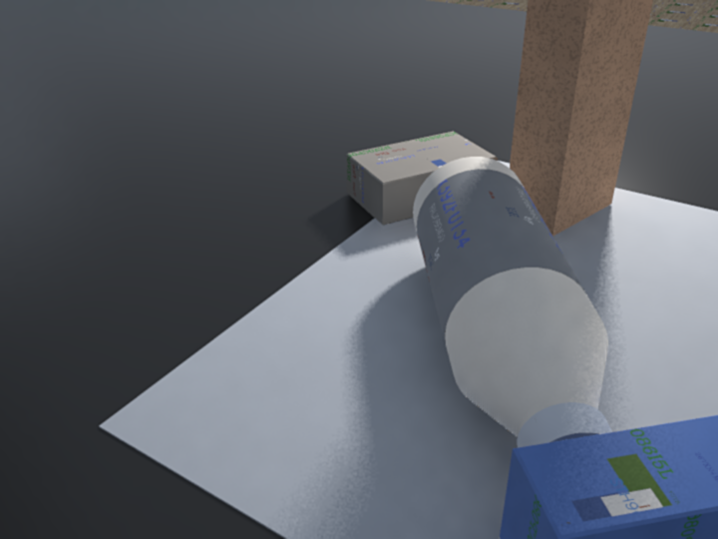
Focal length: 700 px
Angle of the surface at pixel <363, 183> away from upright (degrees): 0
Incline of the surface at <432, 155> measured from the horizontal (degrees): 0
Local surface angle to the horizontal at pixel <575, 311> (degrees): 36
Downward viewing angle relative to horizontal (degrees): 33
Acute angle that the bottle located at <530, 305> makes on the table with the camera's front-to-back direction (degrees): 3
